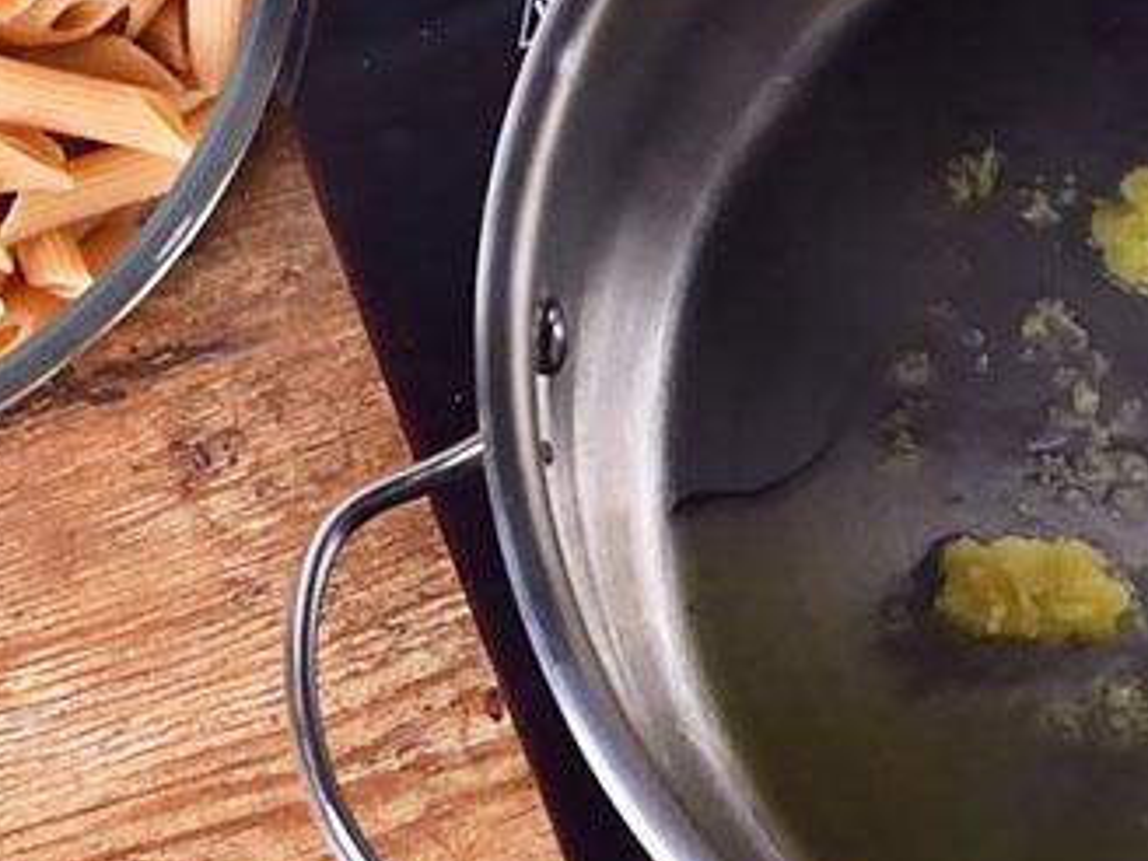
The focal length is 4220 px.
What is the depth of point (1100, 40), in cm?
76.2
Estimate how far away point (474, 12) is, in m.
0.752
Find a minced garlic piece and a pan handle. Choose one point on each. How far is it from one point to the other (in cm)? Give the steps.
Minced garlic piece: pixel (1030, 589), depth ≈ 72.4 cm
Pan handle: pixel (344, 817), depth ≈ 66.9 cm
Offset in the image plane ≈ 11.6 cm
Depth offset = 72.4 - 66.9 = 5.5 cm
Straight-line distance = √(offset in the image plane² + depth offset²) = √(11.6² + 5.5²) = 12.8 cm
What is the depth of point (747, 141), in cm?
76.0
